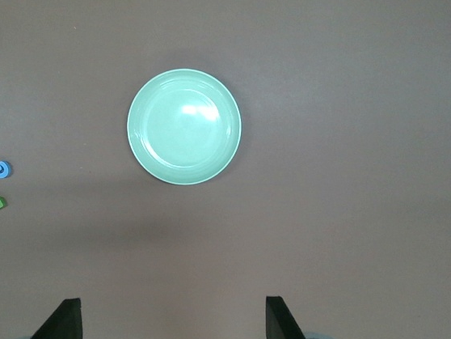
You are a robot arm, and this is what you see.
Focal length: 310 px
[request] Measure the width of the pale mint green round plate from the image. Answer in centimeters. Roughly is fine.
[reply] 20
